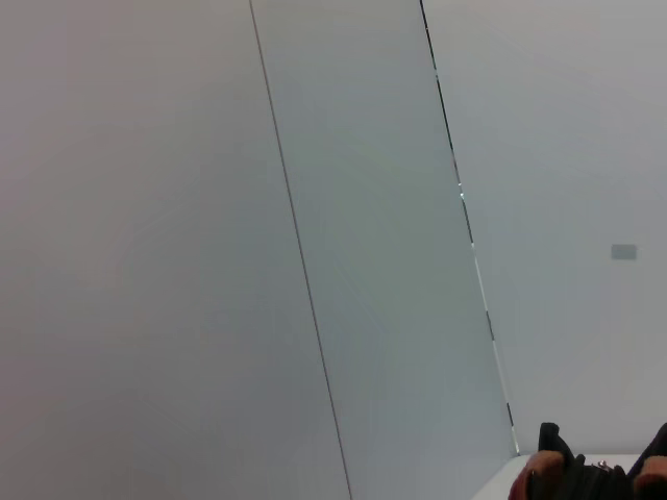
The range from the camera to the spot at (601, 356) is 90 centimeters.
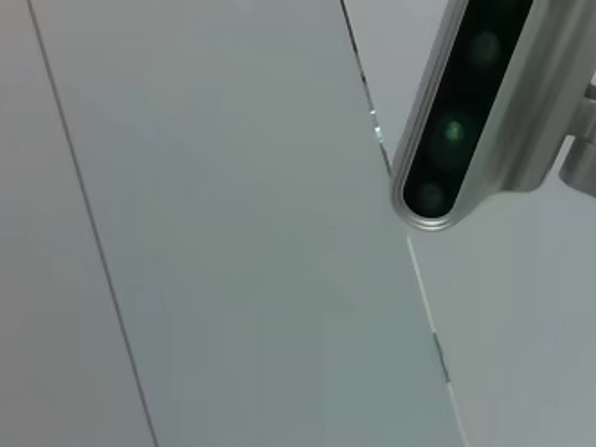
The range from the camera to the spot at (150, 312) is 67 centimeters.
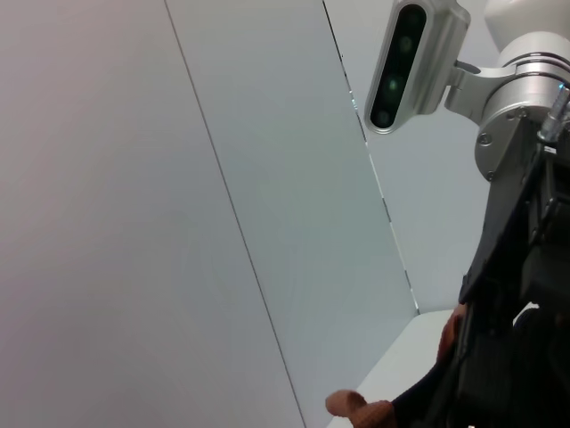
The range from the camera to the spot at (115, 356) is 50 centimeters.
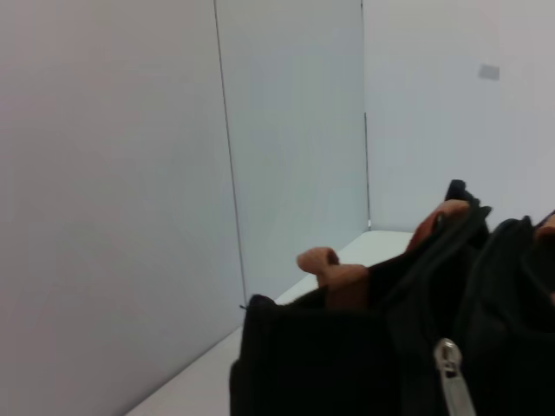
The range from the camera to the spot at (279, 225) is 76 centimeters.
